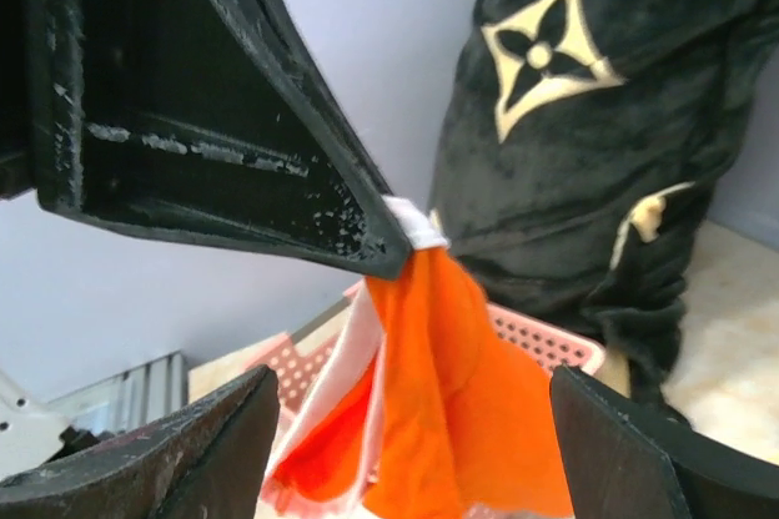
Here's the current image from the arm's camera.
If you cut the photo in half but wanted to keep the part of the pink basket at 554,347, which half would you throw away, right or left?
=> left
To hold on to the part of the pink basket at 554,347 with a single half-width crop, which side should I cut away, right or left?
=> left
